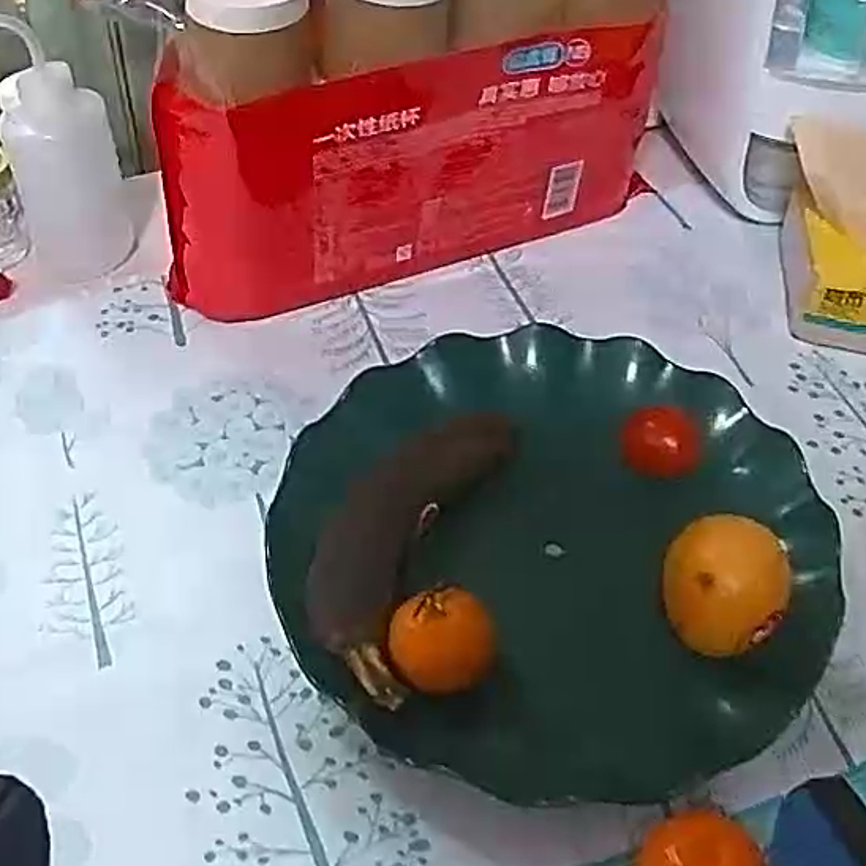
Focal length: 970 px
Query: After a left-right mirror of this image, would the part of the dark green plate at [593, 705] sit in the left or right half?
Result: left
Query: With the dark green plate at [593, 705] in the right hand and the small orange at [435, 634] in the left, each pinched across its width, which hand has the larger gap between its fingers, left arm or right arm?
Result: right arm
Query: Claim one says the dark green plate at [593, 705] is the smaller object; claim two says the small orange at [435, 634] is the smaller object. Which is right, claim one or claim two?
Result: claim two
